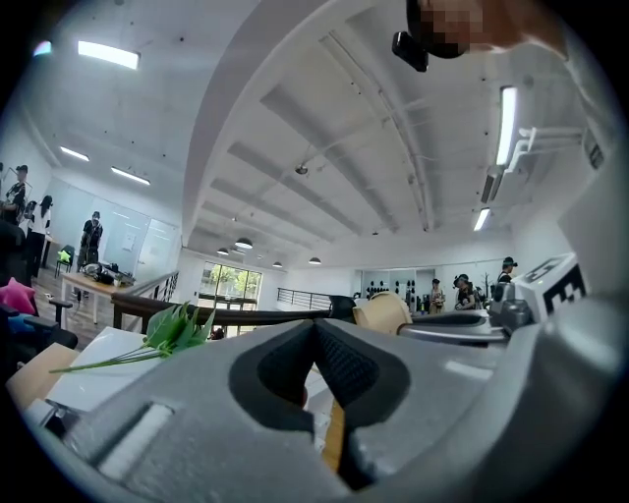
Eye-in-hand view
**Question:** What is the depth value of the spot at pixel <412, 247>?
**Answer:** 468.6 centimetres

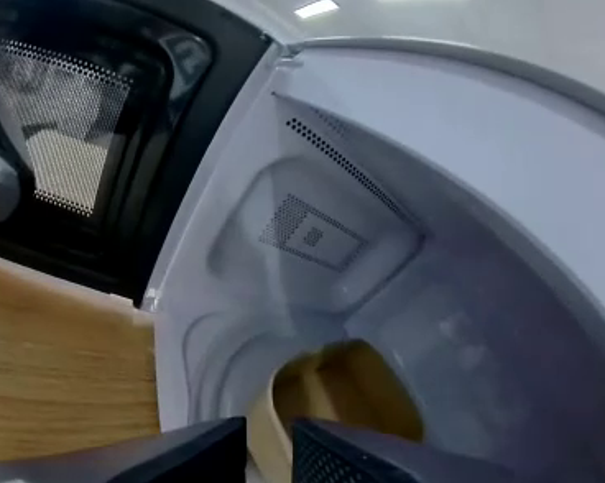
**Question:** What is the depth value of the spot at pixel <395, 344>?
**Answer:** 30.4 centimetres

